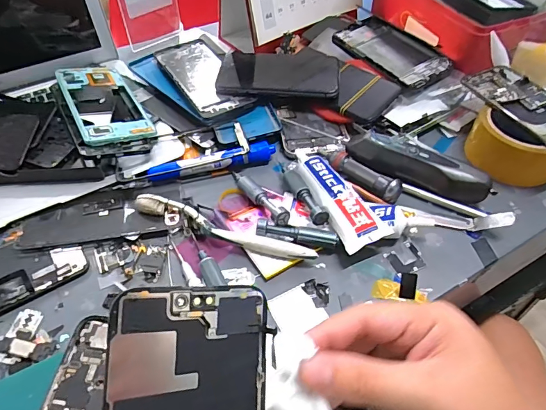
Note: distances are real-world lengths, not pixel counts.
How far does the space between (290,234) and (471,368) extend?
0.185 metres

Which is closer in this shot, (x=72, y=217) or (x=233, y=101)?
(x=72, y=217)

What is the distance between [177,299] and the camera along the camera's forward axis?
0.592 feet

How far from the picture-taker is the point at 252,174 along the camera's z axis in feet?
1.415

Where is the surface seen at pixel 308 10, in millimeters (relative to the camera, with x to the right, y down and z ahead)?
(50, -277, 573)

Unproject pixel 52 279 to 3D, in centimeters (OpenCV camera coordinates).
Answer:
(-18.9, 6.4, 34.3)

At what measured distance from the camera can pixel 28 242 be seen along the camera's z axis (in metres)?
0.364

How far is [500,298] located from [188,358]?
769 mm

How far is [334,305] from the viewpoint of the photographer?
1.099 feet

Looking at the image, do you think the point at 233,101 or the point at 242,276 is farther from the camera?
the point at 233,101

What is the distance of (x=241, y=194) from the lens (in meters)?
0.408

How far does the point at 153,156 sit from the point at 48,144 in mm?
108

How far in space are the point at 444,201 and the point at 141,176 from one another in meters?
0.304

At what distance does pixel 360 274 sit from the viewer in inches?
13.92

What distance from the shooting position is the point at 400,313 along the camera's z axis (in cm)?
22.6

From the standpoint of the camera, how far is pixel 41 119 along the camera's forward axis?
1.446 feet

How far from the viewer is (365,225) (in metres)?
0.353

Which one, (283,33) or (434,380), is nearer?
(434,380)

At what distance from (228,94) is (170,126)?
0.078m

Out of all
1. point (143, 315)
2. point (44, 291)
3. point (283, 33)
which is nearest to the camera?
point (143, 315)

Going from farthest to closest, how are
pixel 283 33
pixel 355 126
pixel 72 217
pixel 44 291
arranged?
pixel 283 33 > pixel 355 126 > pixel 72 217 > pixel 44 291

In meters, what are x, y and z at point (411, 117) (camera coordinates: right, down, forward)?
(0.162, -0.103, 0.468)

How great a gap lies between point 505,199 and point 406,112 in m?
0.147
